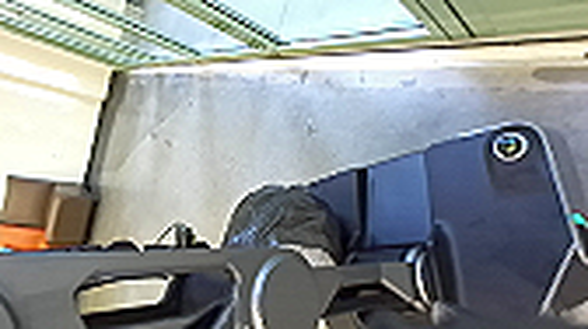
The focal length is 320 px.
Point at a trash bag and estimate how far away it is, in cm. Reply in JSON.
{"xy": [281, 218], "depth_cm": 57.7}
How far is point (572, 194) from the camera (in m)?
0.564
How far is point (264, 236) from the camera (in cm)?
55.0
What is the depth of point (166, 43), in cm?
208.8
